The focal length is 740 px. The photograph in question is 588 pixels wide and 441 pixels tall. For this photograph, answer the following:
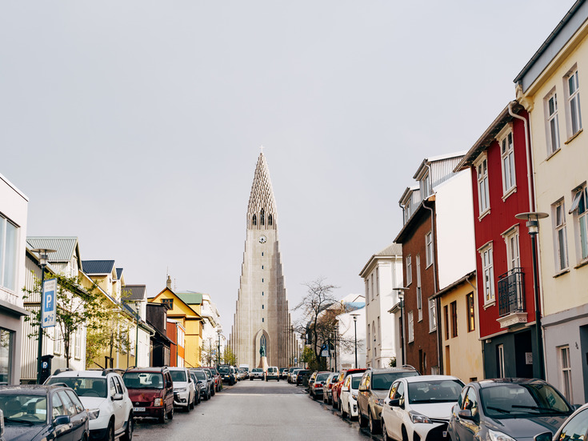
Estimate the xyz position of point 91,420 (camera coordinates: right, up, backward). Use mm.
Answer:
(-3830, -3787, -13887)

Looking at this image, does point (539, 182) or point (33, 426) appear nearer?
point (33, 426)

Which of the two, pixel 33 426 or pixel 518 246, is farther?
pixel 518 246

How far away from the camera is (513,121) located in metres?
21.5

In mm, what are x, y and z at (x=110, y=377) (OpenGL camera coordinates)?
(-4099, -3494, -16363)

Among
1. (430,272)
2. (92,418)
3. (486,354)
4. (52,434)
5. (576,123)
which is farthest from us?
(430,272)

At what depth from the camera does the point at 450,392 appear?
15.8 metres

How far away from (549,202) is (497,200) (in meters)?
4.66

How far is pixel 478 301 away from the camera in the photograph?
1012 inches

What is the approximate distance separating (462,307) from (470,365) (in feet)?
7.44

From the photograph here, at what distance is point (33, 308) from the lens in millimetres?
27531

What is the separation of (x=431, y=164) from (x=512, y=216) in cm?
1419

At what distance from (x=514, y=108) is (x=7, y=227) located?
1598 cm

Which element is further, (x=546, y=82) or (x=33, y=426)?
(x=546, y=82)

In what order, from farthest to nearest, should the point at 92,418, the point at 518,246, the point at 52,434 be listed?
the point at 518,246
the point at 92,418
the point at 52,434

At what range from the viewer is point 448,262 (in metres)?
32.1

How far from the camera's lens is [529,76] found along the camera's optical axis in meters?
19.4

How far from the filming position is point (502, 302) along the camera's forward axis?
72.4ft

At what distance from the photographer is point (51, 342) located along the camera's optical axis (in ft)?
103

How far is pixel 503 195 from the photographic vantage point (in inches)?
884

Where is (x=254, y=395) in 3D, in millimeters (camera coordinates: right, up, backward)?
(-2448, -10934, -46189)

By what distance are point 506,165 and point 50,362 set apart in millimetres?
15591

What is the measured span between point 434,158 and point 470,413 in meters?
25.4
